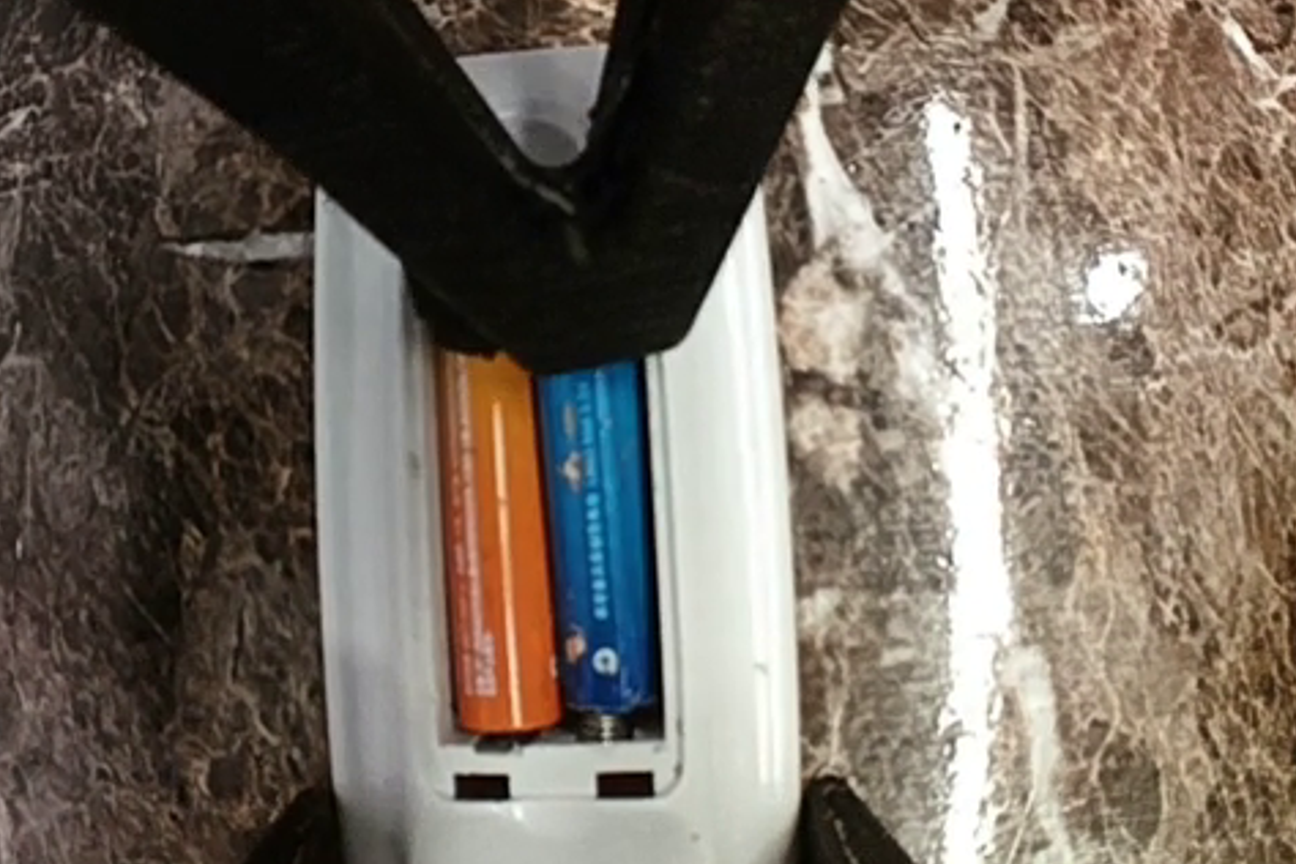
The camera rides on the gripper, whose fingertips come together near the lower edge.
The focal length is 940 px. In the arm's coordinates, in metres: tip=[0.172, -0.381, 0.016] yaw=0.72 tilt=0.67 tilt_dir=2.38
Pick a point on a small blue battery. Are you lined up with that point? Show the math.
Small blue battery: at (591, 411)
Where the gripper would land if lowered vertically: (576, 831)
Offset right in the picture: about 0.003 m
Offset up in the picture: about 0.044 m
Picture right, in the arm's axes = (cos(yaw), sin(yaw)) = (cos(0.72), sin(0.72)) = (0.752, 0.659)
Picture up, in the arm's axes = (-sin(yaw), cos(yaw)) = (-0.659, 0.752)
Move = offset right * picture right + offset up * picture up = 0.003 * (0.752, 0.659) + 0.044 * (-0.659, 0.752) = (-0.027, 0.035) m
New position = tip + move = (0.172, -0.381) + (-0.027, 0.035) = (0.145, -0.346) m
Distance to move = sqrt((-0.027)^2 + 0.035^2) = 0.044 m
Lined up (within 0.02 m)? 0.044 >= 0.02, so no
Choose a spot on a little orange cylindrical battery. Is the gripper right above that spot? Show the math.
Little orange cylindrical battery: at (488, 441)
Where the gripper would land if lowered vertically: (576, 831)
Offset right in the picture: about -0.007 m
Offset up in the picture: about 0.042 m
Picture right, in the arm's axes = (cos(yaw), sin(yaw)) = (cos(0.72), sin(0.72)) = (0.752, 0.659)
Picture up, in the arm's axes = (-sin(yaw), cos(yaw)) = (-0.659, 0.752)
Move = offset right * picture right + offset up * picture up = -0.007 * (0.752, 0.659) + 0.042 * (-0.659, 0.752) = (-0.033, 0.027) m
New position = tip + move = (0.172, -0.381) + (-0.033, 0.027) = (0.139, -0.354) m
Distance to move = sqrt((-0.033)^2 + 0.027^2) = 0.043 m
Lined up (within 0.02 m)? 0.043 >= 0.02, so no
